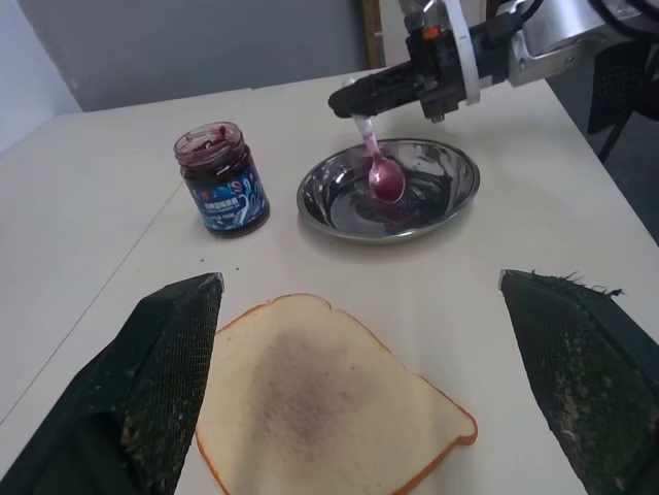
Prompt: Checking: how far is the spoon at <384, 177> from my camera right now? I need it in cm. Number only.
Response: 32.9

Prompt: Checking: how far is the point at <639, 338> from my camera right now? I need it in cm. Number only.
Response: 6.4

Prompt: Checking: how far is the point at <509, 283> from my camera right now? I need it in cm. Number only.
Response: 9.9

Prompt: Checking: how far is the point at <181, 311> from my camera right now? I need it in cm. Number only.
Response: 7.5

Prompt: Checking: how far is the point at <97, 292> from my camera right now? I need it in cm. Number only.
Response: 31.7

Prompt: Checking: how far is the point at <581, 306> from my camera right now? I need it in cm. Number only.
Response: 7.2

